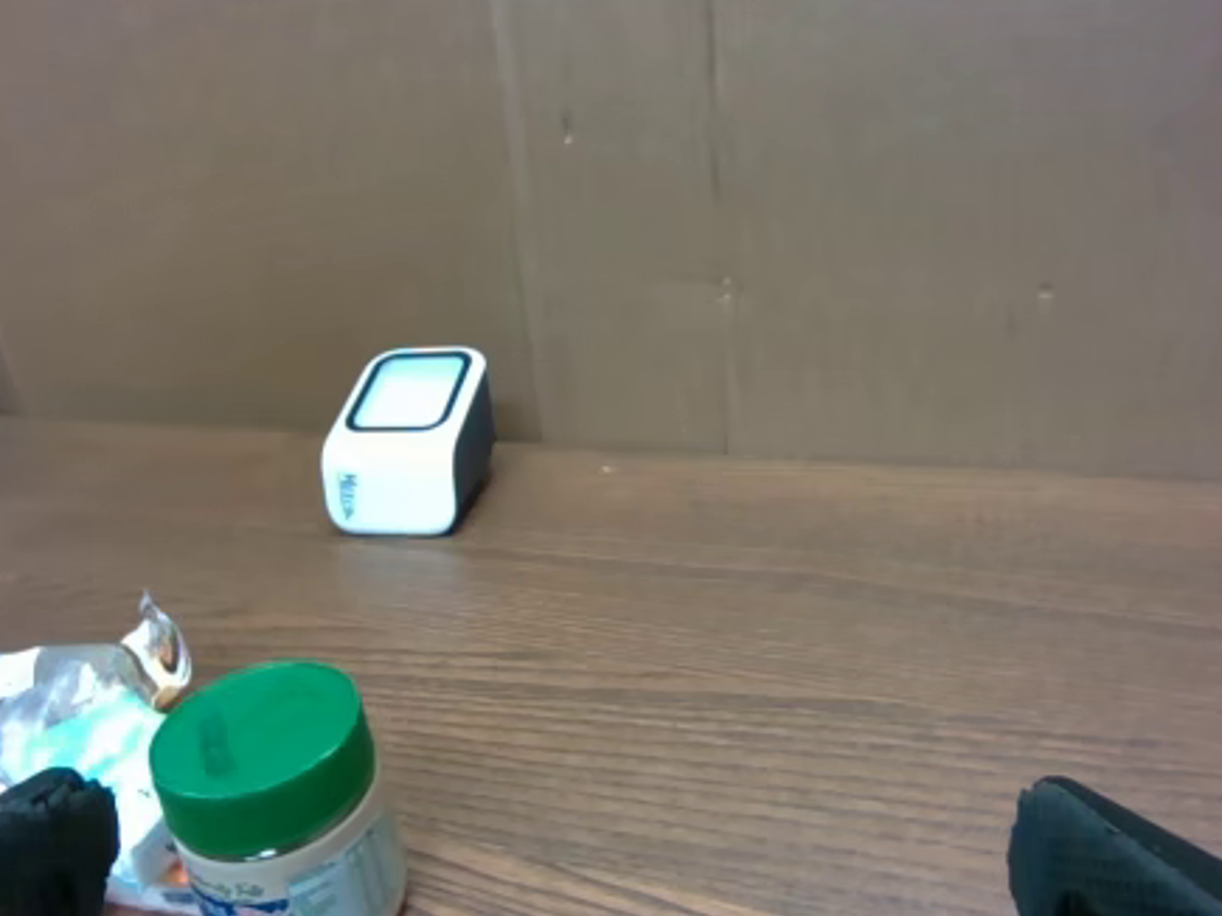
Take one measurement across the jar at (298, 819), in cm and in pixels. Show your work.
Real span ≈ 5.9 cm
Edge pixels: (181, 855), (380, 795)
Span in the image = sqrt((380 - 181)^2 + (855 - 795)^2) = 208 px
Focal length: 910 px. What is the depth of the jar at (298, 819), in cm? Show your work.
Depth = focal length * real span / span in the image = 910 * 5.9 / 208 = 25.8 cm
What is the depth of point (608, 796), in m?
0.357
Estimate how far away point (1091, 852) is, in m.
0.081
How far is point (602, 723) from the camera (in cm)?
39.6
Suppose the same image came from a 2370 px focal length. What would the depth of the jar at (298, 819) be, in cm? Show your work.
Depth = focal length * real span / span in the image = 2370 * 5.9 / 208 = 67.2 cm
